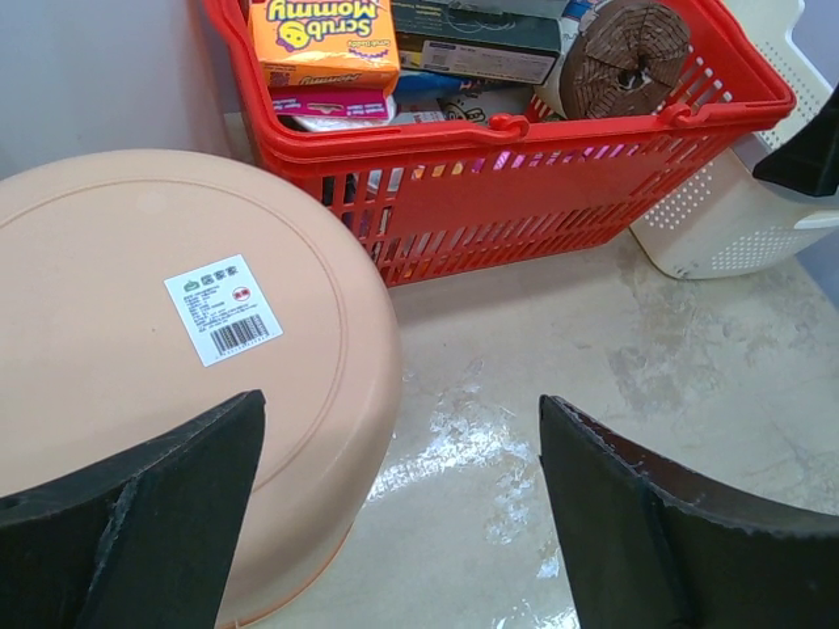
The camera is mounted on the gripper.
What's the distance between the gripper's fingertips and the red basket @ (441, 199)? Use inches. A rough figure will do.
10 inches

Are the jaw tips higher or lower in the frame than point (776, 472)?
higher

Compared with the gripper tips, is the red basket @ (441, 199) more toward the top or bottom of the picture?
top

